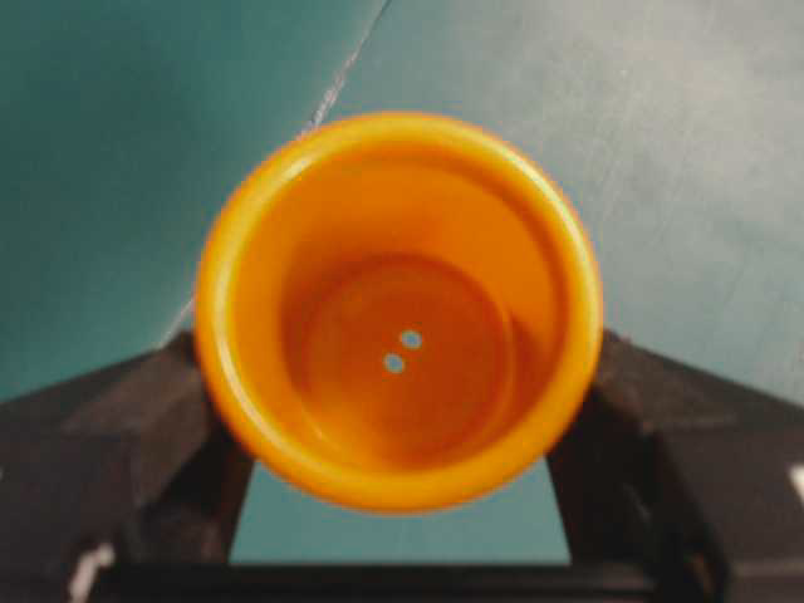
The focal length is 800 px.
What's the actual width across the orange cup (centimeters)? 5.5 centimeters, roughly.
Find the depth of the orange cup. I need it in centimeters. About 15.8 centimeters from the camera.
